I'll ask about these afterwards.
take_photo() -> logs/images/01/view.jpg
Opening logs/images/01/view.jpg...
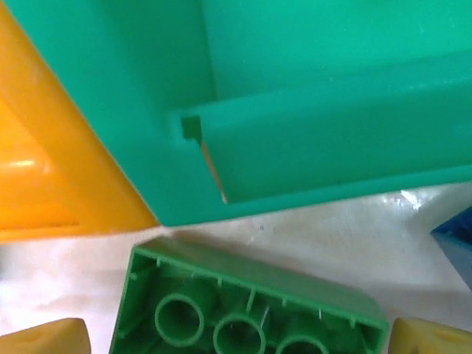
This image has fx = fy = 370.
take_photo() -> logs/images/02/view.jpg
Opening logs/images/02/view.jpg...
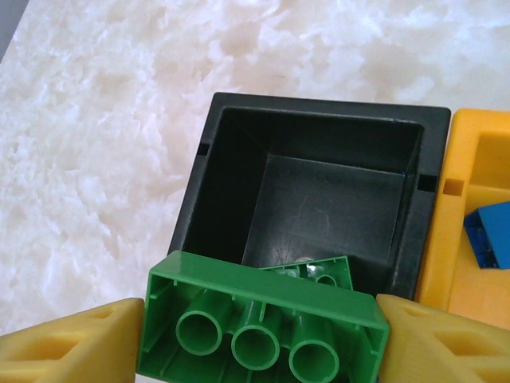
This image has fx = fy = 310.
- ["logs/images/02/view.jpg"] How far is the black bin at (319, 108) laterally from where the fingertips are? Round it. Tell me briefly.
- My estimate is 0.03m to the right.
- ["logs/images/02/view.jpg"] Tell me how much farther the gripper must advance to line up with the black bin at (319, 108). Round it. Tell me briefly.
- 0.10m or so.
